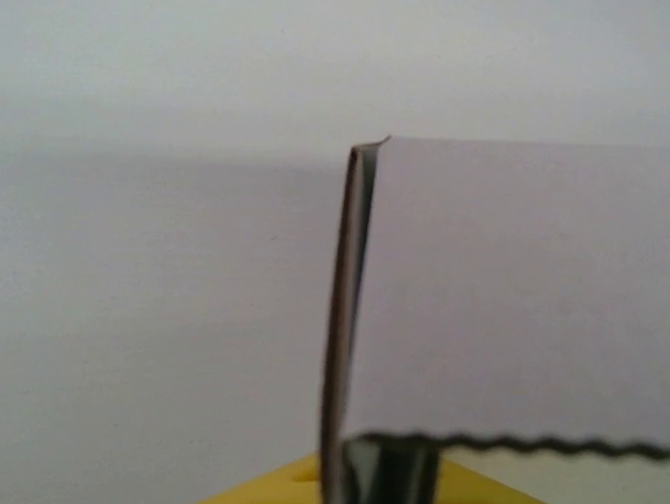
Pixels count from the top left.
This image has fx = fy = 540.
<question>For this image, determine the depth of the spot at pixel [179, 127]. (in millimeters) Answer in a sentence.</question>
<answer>The spot at pixel [179, 127] appears at a camera distance of 242 mm.</answer>
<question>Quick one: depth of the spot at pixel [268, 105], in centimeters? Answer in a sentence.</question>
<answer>The spot at pixel [268, 105] is at a depth of 26 cm.</answer>
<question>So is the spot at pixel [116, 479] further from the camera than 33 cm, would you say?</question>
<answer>no</answer>
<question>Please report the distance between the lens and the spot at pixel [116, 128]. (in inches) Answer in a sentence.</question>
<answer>The spot at pixel [116, 128] lies at roughly 9 in from the camera.</answer>
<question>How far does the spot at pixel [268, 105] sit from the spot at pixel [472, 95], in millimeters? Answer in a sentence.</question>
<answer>The spot at pixel [472, 95] and the spot at pixel [268, 105] are 124 mm apart.</answer>
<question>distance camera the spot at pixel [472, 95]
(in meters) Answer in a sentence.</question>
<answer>The range from the camera to the spot at pixel [472, 95] is 0.31 m.</answer>
